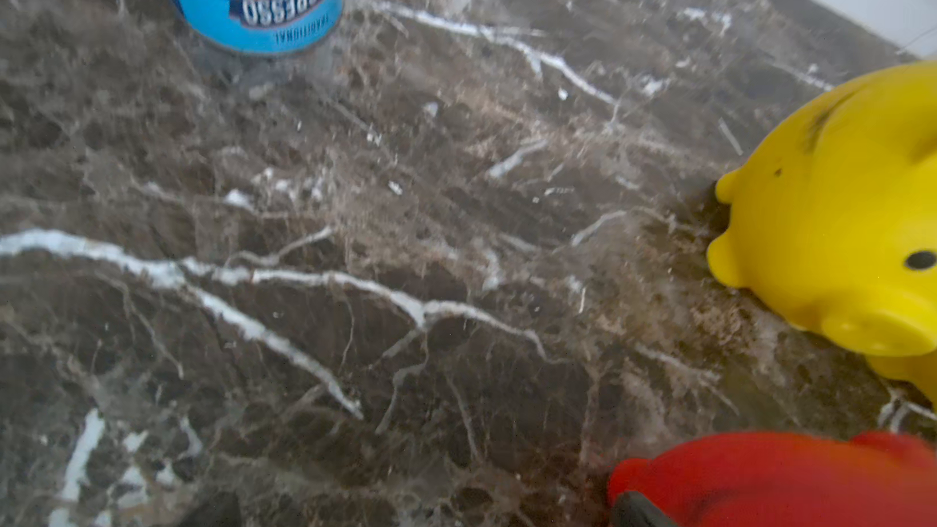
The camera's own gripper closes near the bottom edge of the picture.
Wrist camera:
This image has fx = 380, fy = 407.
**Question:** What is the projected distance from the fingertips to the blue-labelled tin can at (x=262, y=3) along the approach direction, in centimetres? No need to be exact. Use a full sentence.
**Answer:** The approach-axis offset between the TCP and the blue-labelled tin can at (x=262, y=3) is 14 cm.

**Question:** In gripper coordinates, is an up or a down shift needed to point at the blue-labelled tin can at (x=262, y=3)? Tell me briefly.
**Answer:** It's up in the gripper's frame.

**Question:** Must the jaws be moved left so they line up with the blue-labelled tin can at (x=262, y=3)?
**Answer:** yes

